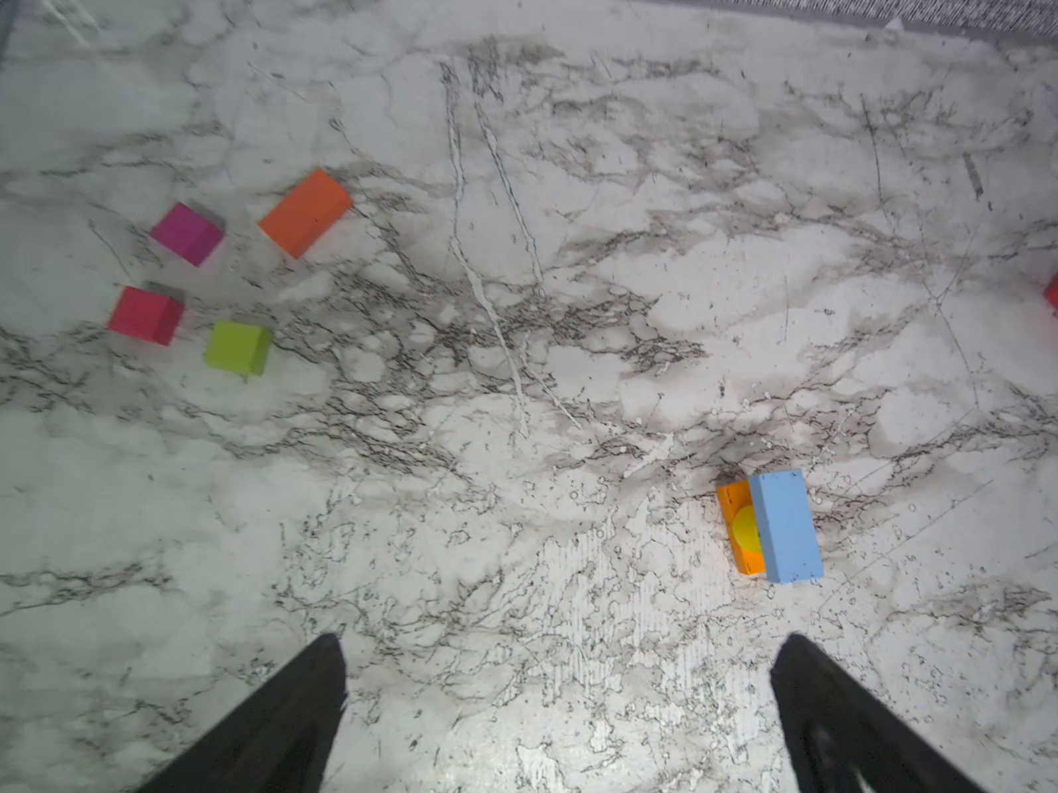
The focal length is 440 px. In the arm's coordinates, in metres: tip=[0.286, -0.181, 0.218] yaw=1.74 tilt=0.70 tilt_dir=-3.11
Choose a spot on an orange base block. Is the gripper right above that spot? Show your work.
Orange base block: pixel (733, 497)
Going straight down, the gripper lands at: (519, 561)
Offset right in the picture ≈ 0.149 m
Offset up in the picture ≈ 0.040 m
Picture right, in the arm's axes = (cos(yaw), sin(yaw)) = (cos(1.74), sin(1.74)) = (-0.168, 0.986)
Picture up, in the arm's axes = (-sin(yaw), cos(yaw)) = (-0.986, -0.168)
Move = offset right * picture right + offset up * picture up = 0.149 * (-0.168, 0.986) + 0.040 * (-0.986, -0.168) = (-0.064, 0.140) m
Target = tip + move = (0.286, -0.181) + (-0.064, 0.140) = (0.222, -0.041) m
Length of the move = sqrt((-0.064)^2 + 0.140^2) = 0.154 m
Lined up (within 0.02 m)? 0.154 >= 0.02, so no
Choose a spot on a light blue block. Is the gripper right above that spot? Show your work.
Light blue block: pixel (785, 525)
Going straight down, the gripper lands at: (519, 561)
Offset right in the picture ≈ 0.155 m
Offset up in the picture ≈ 0.022 m
Picture right, in the arm's axes = (cos(yaw), sin(yaw)) = (cos(1.74), sin(1.74)) = (-0.168, 0.986)
Picture up, in the arm's axes = (-sin(yaw), cos(yaw)) = (-0.986, -0.168)
Move = offset right * picture right + offset up * picture up = 0.155 * (-0.168, 0.986) + 0.022 * (-0.986, -0.168) = (-0.048, 0.149) m
Target = tip + move = (0.286, -0.181) + (-0.048, 0.149) = (0.238, -0.032) m
Length of the move = sqrt((-0.048)^2 + 0.149^2) = 0.157 m
Lined up (within 0.02 m)? 0.157 >= 0.02, so no
